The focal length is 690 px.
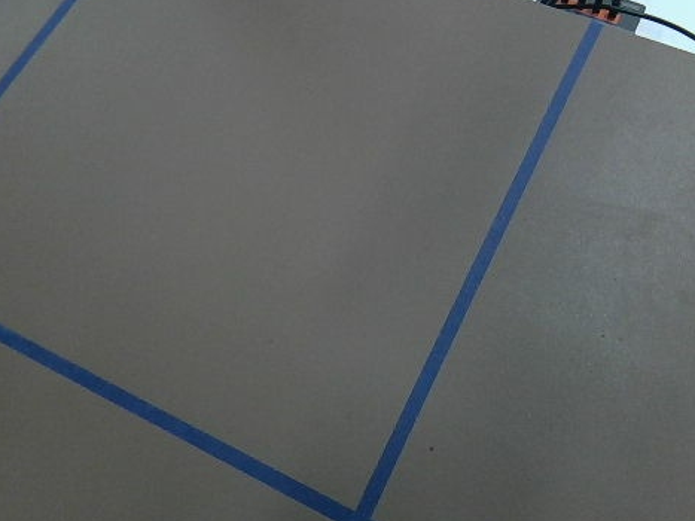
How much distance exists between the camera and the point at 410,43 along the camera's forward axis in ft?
1.734

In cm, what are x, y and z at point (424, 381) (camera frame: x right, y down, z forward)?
(4.9, 7.7, 43.5)

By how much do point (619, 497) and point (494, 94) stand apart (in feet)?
0.946

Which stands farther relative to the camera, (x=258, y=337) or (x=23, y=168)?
(x=23, y=168)

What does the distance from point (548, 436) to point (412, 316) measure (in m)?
0.112

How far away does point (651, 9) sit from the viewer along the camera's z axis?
24.94 inches

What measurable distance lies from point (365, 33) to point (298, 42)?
0.053 metres

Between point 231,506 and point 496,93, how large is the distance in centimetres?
33.8

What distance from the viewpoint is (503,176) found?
1.573 feet

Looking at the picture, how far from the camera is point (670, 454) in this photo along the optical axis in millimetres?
403

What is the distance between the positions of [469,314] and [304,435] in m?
0.130

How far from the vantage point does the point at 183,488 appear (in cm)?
42.8

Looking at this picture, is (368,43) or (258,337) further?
(368,43)

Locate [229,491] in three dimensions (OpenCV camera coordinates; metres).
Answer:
(-0.071, 0.140, 0.425)

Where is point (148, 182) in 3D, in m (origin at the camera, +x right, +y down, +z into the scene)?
(-0.145, -0.057, 0.508)

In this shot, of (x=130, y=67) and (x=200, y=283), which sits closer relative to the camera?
(x=200, y=283)

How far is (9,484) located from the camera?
1.449 ft

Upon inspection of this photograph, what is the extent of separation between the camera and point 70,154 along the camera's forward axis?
0.524 meters

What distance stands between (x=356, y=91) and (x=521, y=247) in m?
0.174

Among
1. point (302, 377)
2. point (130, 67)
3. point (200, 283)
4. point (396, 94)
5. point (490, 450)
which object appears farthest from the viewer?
point (130, 67)

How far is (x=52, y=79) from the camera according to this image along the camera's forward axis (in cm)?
55.1

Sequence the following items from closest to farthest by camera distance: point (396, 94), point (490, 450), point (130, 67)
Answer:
1. point (490, 450)
2. point (396, 94)
3. point (130, 67)

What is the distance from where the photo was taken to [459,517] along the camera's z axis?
1.328ft
